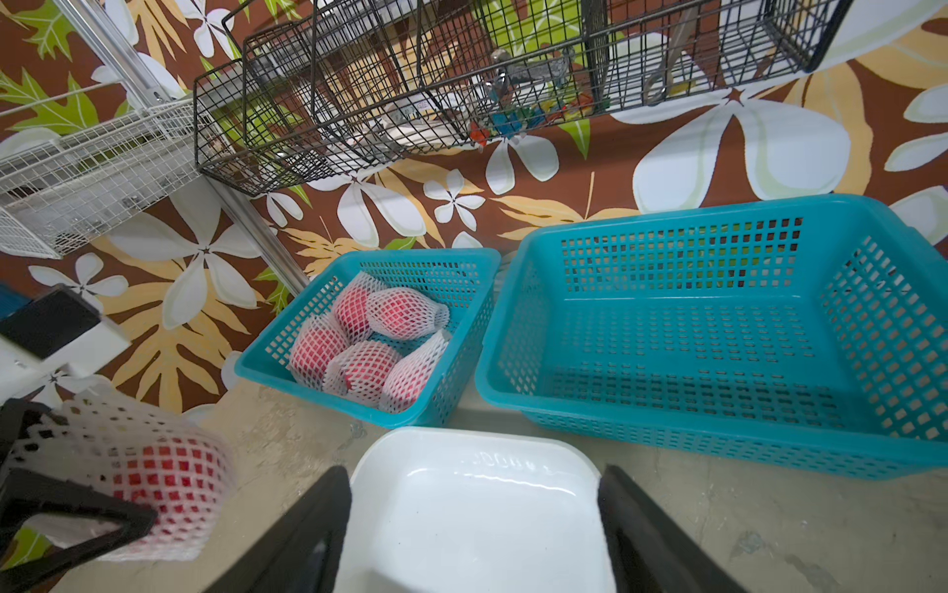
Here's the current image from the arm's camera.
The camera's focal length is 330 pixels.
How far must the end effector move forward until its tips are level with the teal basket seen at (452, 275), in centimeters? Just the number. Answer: 41.6
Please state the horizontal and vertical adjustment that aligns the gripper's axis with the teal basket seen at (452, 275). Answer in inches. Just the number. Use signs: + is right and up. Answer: -1.3, -4.6
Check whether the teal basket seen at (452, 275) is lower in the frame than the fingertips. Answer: no
